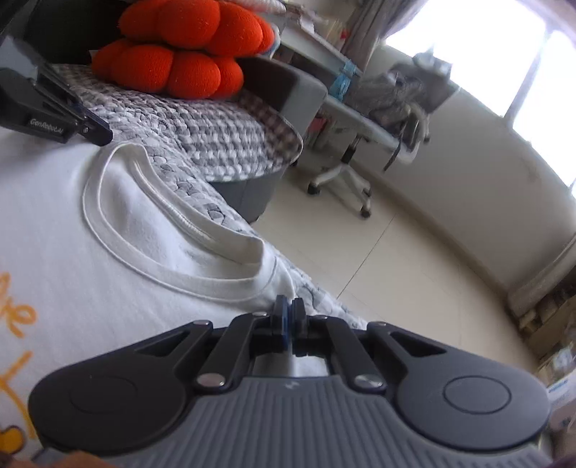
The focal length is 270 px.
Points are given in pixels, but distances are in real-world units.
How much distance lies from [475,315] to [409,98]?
1.222m

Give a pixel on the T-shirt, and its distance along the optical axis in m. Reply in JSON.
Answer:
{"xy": [65, 230], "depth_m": 0.117}

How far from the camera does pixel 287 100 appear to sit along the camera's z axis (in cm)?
55.8

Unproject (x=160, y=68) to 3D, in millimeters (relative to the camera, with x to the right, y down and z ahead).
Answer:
(-231, -307, 369)

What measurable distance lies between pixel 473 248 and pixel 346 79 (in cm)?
151.0

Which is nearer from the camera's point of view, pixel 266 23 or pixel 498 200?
pixel 266 23

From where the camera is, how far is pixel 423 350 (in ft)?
0.229

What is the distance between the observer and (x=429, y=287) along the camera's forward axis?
1176mm

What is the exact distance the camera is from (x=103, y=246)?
0.411ft

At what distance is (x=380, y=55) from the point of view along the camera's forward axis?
1549mm

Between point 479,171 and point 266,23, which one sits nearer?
point 266,23

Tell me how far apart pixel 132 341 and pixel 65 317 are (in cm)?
3.6

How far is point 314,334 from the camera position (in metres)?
0.097

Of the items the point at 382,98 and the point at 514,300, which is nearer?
the point at 382,98

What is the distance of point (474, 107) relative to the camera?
1.388 m

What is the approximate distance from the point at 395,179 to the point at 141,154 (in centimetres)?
195.1

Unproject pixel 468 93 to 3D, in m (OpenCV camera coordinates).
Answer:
(1.268, -1.039, 1.377)

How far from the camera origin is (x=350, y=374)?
0.059 metres
